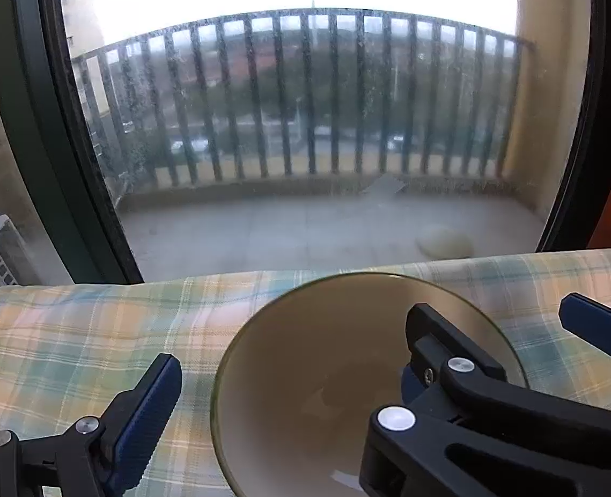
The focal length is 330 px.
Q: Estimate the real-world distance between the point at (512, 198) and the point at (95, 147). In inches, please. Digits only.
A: 23.4
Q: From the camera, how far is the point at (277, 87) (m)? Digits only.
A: 0.337
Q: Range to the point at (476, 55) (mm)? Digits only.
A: 300
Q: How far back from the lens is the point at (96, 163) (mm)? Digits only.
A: 379
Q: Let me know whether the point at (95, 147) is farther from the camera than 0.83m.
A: nope
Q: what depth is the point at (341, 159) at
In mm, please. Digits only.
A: 395
